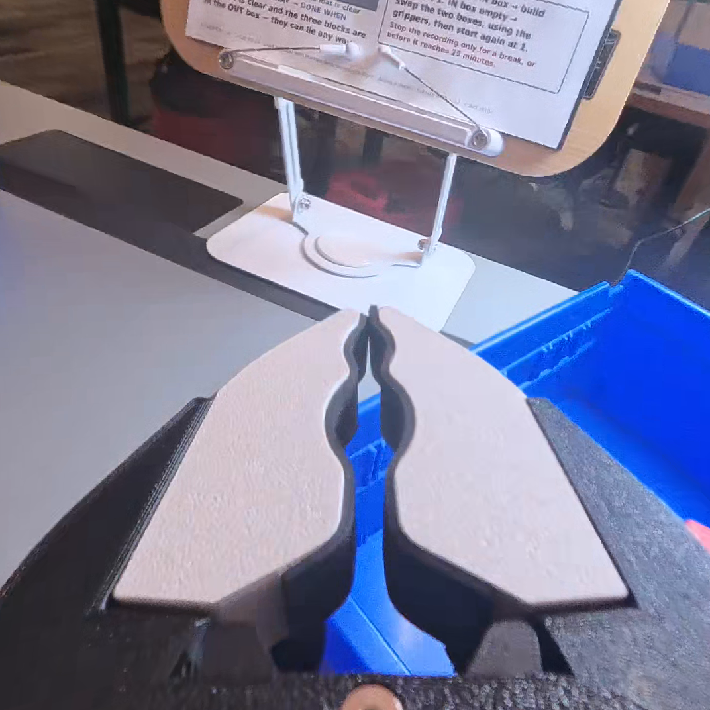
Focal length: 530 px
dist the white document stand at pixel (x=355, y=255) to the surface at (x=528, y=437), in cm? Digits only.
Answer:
42.4
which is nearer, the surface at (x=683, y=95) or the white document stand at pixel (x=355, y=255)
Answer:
white document stand at pixel (x=355, y=255)
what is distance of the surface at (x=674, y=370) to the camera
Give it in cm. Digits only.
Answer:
35.5
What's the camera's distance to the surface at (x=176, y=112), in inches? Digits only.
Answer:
83.2
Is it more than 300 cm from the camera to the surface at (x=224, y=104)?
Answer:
No
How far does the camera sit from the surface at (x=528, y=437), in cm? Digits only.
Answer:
8.7
